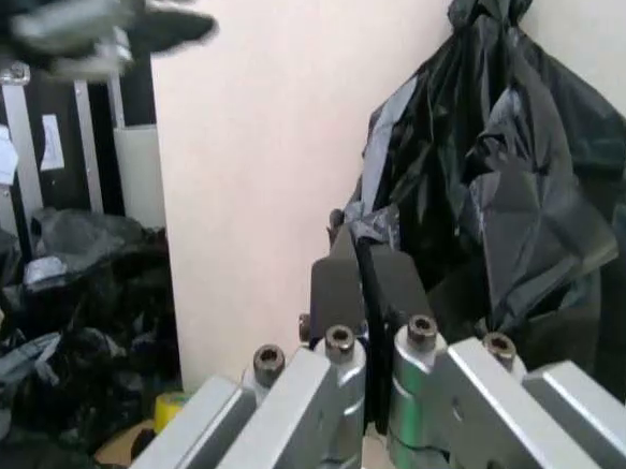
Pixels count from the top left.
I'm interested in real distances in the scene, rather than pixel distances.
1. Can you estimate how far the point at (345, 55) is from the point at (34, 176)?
876 millimetres.
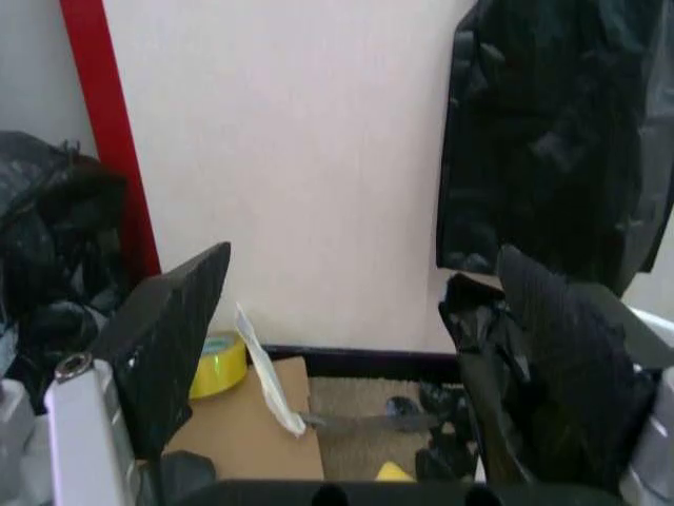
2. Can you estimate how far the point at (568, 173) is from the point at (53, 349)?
644 millimetres.
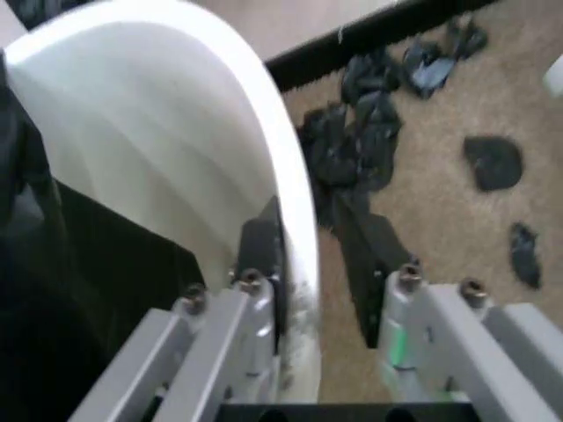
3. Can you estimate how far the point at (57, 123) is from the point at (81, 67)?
32 millimetres.
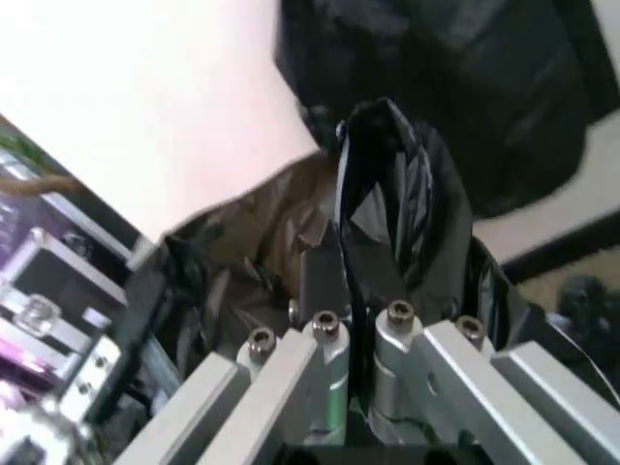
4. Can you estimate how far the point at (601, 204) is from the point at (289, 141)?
479 millimetres.
